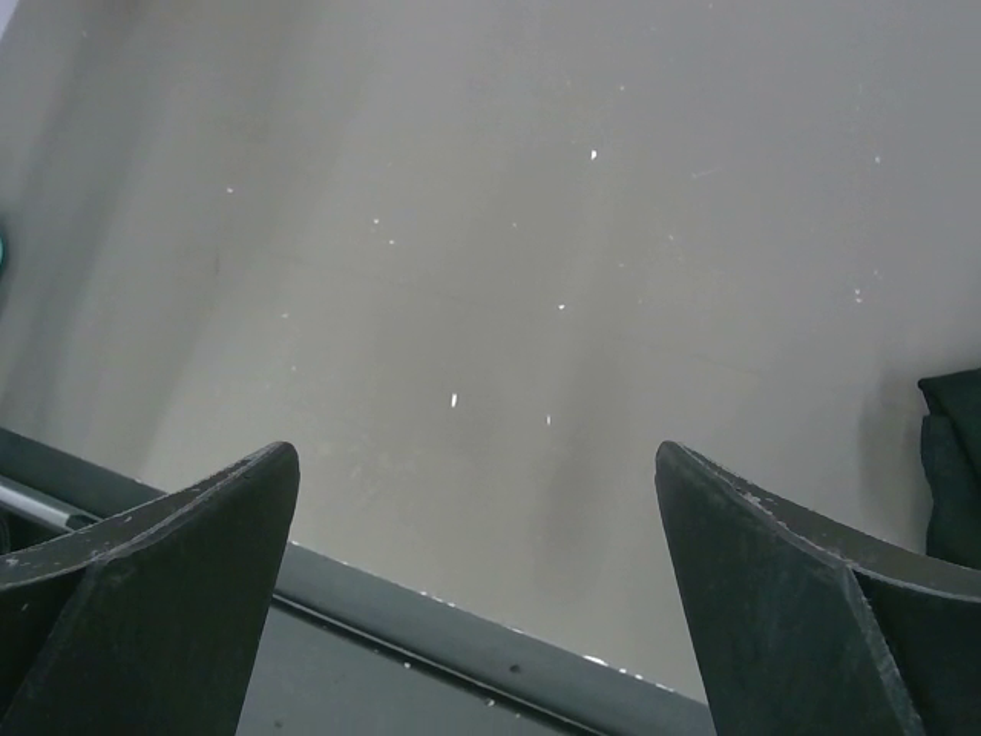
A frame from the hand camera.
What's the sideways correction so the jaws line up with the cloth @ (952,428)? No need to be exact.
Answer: It's 22 centimeters to the right.
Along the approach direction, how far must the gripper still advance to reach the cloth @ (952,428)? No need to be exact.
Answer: About 7 centimeters.
